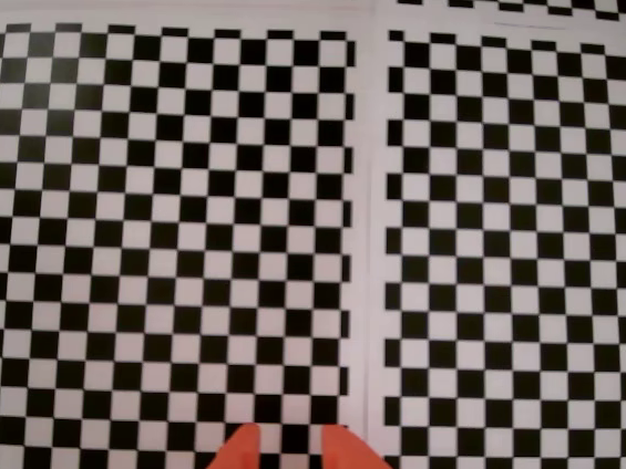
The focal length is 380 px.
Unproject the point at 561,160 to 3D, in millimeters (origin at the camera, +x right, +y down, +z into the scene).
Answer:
(69, -20, 109)

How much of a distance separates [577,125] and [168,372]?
5.10 inches

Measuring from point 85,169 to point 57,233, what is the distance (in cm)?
1.8

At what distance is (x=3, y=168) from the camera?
3.88 inches

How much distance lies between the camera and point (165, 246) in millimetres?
100

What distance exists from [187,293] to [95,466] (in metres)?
0.05

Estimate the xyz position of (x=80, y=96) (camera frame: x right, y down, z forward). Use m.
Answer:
(-0.061, -0.036, 0.102)

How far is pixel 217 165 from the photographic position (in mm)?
102

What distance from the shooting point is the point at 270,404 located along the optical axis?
0.322 ft

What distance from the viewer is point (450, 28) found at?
109mm

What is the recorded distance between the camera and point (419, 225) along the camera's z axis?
0.10 m

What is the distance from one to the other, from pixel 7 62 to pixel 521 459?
0.17m

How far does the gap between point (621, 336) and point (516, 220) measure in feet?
0.14

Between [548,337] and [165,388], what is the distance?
0.10 m

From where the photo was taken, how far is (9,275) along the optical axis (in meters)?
0.10

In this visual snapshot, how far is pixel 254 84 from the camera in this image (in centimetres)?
10.5

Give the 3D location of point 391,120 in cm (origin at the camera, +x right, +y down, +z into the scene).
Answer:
(2.1, -3.1, 10.7)

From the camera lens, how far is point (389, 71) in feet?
0.35
